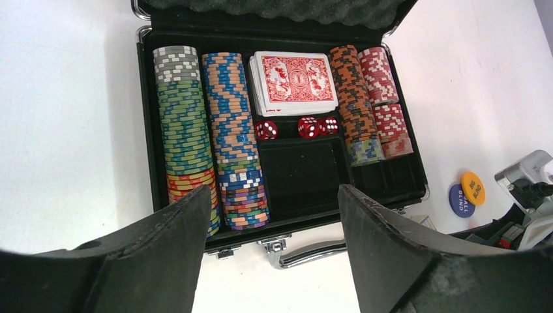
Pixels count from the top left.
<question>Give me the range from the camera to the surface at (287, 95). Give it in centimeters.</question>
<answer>It's 29.5 centimeters away.</answer>
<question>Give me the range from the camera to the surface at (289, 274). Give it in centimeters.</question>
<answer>It's 28.2 centimeters away.</answer>
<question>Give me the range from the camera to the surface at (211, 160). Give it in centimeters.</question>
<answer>It's 24.5 centimeters away.</answer>
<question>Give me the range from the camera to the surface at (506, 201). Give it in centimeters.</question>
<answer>It's 43.0 centimeters away.</answer>
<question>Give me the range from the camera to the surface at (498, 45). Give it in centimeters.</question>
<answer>It's 52.7 centimeters away.</answer>
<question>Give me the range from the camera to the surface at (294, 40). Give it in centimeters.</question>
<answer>It's 30.3 centimeters away.</answer>
